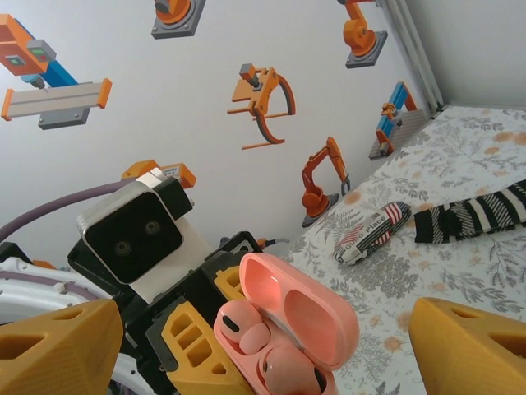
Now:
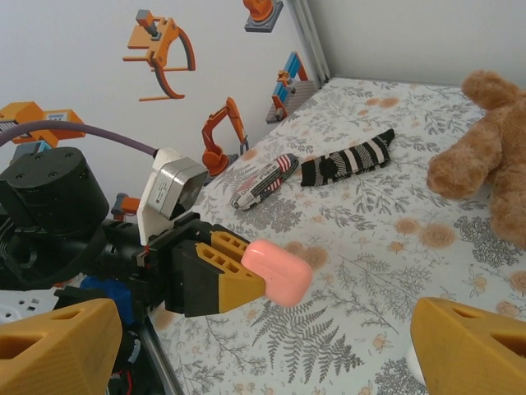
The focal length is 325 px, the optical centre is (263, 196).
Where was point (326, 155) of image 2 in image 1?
[446, 206]
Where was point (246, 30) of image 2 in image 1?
[348, 66]
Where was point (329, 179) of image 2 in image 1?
[452, 237]
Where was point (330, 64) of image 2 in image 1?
[443, 89]
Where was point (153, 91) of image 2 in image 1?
[254, 139]
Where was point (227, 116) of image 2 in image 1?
[327, 156]
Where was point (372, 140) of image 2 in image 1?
[508, 189]
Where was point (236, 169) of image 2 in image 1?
[338, 214]
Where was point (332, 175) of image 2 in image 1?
[455, 233]
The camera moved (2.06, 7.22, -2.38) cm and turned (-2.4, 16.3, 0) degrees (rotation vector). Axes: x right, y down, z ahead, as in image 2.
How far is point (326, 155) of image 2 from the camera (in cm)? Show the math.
Same point in image 1: (446, 206)
Lens distortion: small
With the camera's turn undone = (446, 206) rotated by (2.4, -16.3, 0) degrees = (338, 192)
Disparity in y = 192 - 155 = 37 px
Pixels from centre = 192 - 196 = -4 px
Depth = (focal length · move down - pixels from centre · move ahead) / disparity = (325 · 7.22 - (-4) · (-2.38)) / 37 = (2346.5 - 9.52) / 37 = 2336.98 / 37 = 63.2 cm
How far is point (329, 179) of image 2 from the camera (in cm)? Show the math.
Same point in image 1: (452, 237)
Lens distortion: small
With the camera's turn undone = (452, 237) rotated by (2.4, -16.3, 0) degrees = (343, 219)
Disparity in y = 219 - 179 = 40 px
Pixels from centre = 219 - 196 = 23 px
Depth = (focal length · move down - pixels from centre · move ahead) / disparity = (325 · 7.22 - 23 · (-2.38)) / 40 = (2346.5 - (-54.74)) / 40 = 2401.24 / 40 = 60.0 cm
